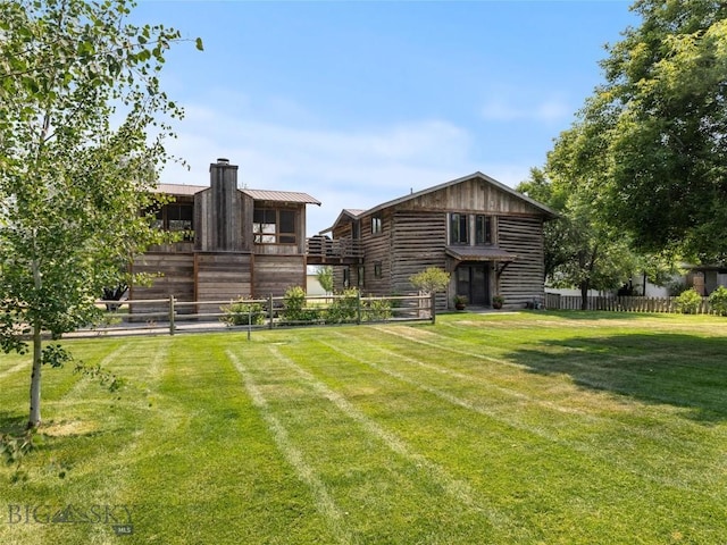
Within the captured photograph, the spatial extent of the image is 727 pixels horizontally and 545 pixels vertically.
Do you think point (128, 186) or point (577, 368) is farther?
point (577, 368)

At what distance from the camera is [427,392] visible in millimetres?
6840

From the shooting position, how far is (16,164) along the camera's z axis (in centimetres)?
267

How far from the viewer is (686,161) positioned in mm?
10570

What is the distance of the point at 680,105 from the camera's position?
1085 centimetres

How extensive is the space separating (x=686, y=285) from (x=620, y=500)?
123ft

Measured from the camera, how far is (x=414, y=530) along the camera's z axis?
322 cm

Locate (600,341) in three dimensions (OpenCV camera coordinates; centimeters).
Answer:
(644, 187, 1236)

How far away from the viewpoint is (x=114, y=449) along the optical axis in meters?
4.69

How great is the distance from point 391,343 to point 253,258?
11.6 metres

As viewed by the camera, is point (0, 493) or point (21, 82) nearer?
point (21, 82)

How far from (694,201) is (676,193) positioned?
0.54 meters

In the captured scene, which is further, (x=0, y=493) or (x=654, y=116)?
(x=654, y=116)

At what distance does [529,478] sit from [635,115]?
10867 mm

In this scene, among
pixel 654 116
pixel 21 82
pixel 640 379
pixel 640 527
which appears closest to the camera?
pixel 21 82

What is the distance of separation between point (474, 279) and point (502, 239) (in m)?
2.87

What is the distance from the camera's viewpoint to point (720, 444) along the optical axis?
15.4 ft

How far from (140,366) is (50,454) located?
4687mm

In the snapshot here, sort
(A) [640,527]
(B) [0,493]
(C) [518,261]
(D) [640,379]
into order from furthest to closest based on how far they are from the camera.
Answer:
(C) [518,261] > (D) [640,379] > (B) [0,493] > (A) [640,527]

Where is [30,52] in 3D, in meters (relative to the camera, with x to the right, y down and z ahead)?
(-1.88, -1.24, 2.56)

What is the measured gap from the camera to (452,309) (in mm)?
24172

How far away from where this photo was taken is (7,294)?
458cm

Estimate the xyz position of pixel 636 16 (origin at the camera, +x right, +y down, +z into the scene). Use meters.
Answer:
(8.36, -7.84, 13.90)
